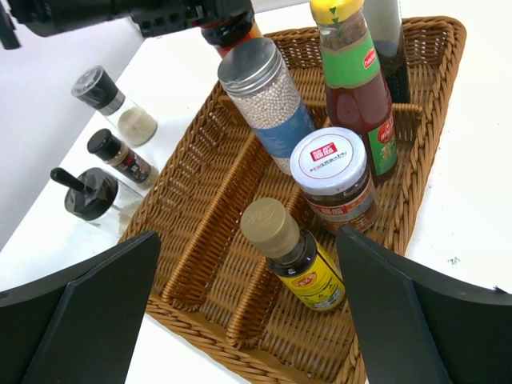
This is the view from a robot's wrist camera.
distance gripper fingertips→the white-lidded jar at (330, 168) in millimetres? The distance from the fingertips to the white-lidded jar at (330, 168) is 121 mm.
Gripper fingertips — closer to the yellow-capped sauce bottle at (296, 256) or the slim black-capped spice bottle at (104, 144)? For the yellow-capped sauce bottle at (296, 256) versus the slim black-capped spice bottle at (104, 144), the item nearer the tool tip is the yellow-capped sauce bottle.
